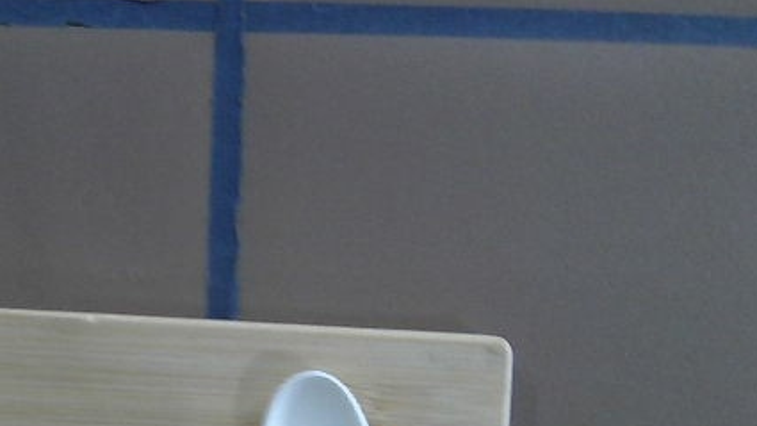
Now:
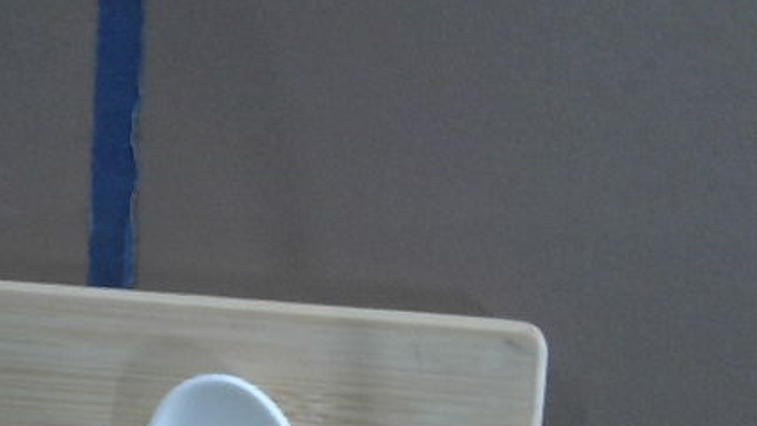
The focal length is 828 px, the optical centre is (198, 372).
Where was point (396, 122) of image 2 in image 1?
[406, 208]
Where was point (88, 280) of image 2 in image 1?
[211, 316]
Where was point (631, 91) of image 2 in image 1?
[556, 187]
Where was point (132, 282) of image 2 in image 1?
[238, 316]
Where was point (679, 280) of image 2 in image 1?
[591, 309]
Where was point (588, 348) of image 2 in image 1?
[535, 354]
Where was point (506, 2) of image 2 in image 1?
[474, 131]
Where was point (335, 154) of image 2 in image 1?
[367, 230]
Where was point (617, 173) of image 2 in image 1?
[549, 240]
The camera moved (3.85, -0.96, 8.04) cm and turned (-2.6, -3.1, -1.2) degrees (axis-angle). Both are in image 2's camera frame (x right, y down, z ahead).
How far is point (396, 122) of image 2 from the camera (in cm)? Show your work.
In image 1: (406, 208)
Lens distortion: small
Corrected for the turn = (406, 208) rotated by (2.6, 3.1, 1.2) degrees = (461, 171)
Disparity in x = 461 − 396 = 65 px
Pixels from centre = 461 − 198 = 263 px
Depth = (focal length × move right − pixels from centre × move ahead) / disparity = (828 × 3.85 − 263 × 8.04) / 65 = (3187.8 − 2114.52) / 65 = 1073.28 / 65 = 16.5 cm
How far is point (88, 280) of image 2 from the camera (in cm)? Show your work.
In image 1: (211, 316)
Lens distortion: small
Corrected for the turn = (211, 316) rotated by (2.6, 3.1, 1.2) degrees = (258, 279)
Disparity in x = 258 − 88 = 170 px
Pixels from centre = 258 − 198 = 60 px
Depth = (focal length × move right − pixels from centre × move ahead) / disparity = (828 × 3.85 − 60 × 8.04) / 170 = (3187.8 − 482.4) / 170 = 2705.4 / 170 = 15.9 cm
